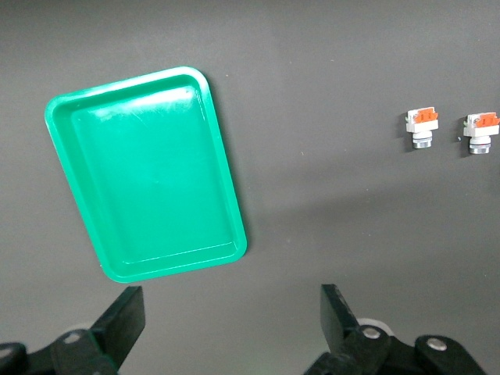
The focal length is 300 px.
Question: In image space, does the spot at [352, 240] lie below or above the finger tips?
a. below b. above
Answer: b. above

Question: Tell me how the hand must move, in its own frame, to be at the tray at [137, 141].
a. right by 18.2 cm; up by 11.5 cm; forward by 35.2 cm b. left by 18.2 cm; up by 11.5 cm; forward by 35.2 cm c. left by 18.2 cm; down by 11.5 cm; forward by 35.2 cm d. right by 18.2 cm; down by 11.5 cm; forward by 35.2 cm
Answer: b. left by 18.2 cm; up by 11.5 cm; forward by 35.2 cm

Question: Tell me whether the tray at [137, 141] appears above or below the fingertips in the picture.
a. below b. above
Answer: b. above

